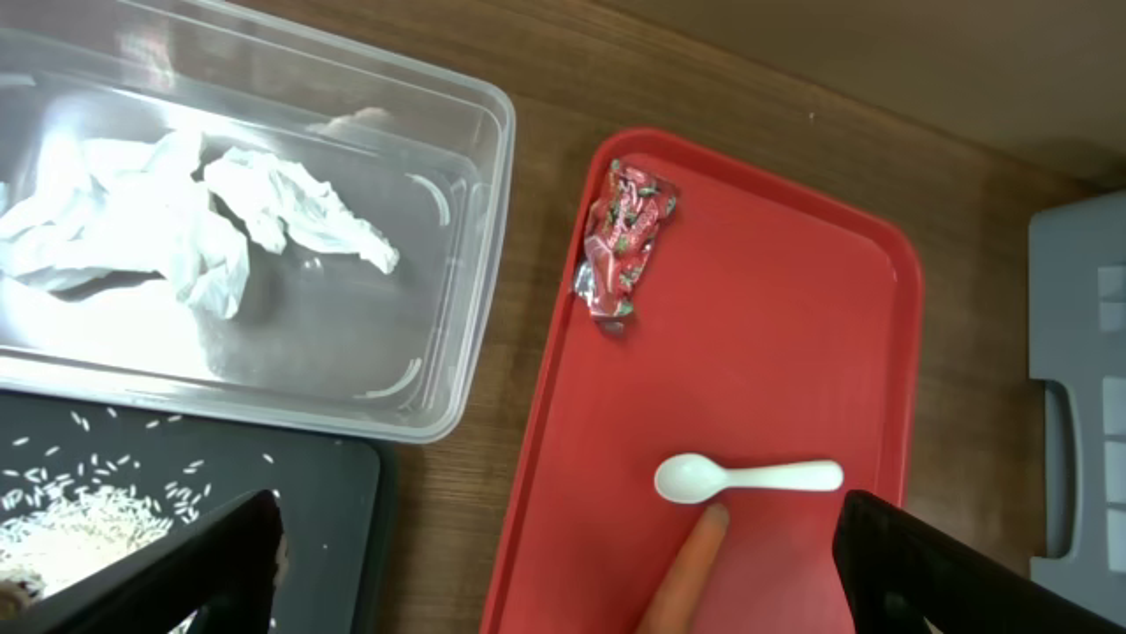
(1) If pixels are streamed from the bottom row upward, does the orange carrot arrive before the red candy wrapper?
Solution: yes
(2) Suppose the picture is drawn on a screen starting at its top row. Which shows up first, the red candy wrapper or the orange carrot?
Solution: the red candy wrapper
